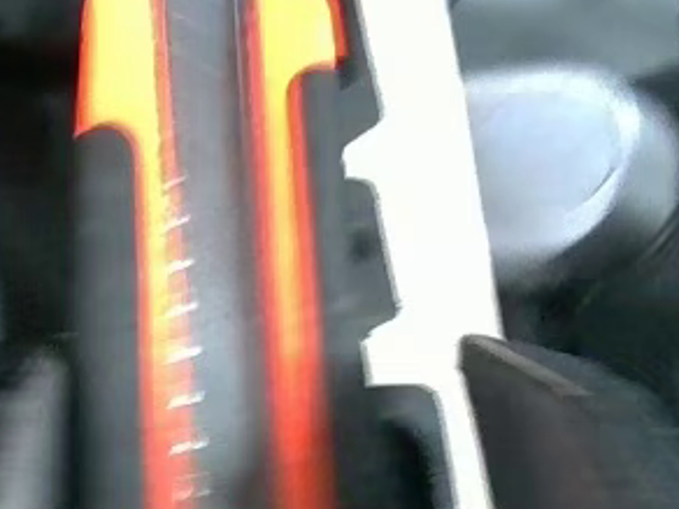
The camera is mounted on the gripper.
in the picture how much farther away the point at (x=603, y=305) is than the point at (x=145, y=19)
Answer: Roughly 28.7cm.
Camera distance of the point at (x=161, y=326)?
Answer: Roughly 9.7cm.
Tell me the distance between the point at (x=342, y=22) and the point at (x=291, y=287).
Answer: Roughly 4.6cm.
